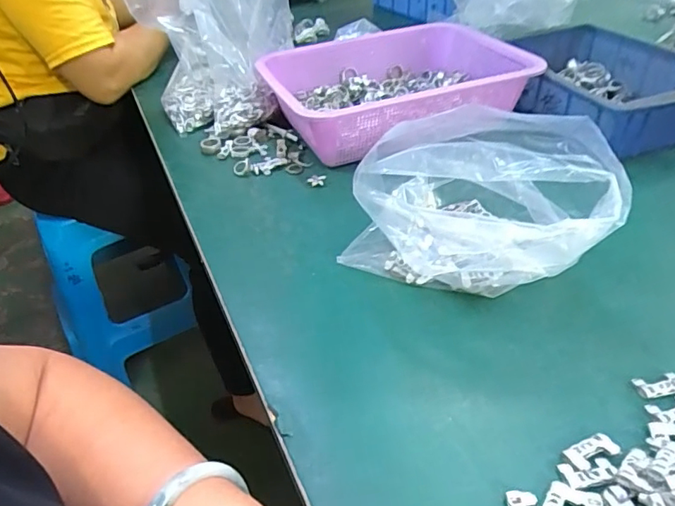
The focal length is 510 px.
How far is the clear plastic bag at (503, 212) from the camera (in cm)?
41.1
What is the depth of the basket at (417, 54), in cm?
65.2
